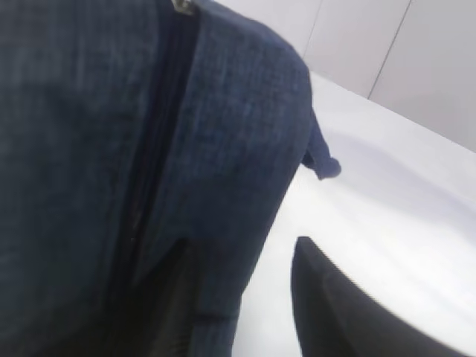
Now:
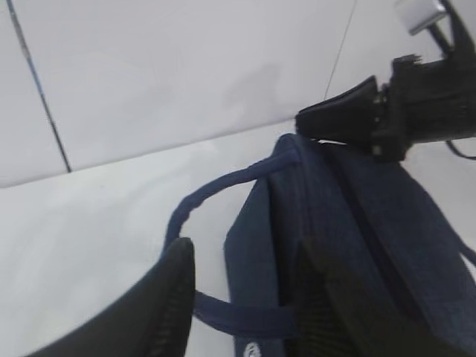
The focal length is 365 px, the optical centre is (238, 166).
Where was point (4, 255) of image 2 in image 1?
out of view
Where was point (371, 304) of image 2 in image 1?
on the gripper
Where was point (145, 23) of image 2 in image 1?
out of view
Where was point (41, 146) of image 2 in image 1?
out of view
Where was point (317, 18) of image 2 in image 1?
out of view
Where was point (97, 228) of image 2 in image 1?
out of view
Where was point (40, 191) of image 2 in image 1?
out of view
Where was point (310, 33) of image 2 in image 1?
out of view
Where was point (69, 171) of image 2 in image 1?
out of view
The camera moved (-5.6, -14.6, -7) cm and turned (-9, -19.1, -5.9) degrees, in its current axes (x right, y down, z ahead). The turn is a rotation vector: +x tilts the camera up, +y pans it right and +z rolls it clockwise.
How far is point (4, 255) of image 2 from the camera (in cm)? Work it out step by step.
Match in image 1: out of view, so can't triangulate
Estimated depth ≈ 35.3 cm
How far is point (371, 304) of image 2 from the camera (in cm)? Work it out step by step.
Match in image 1: it moves with the camera, so can't triangulate
Estimated depth ≈ 7.9 cm
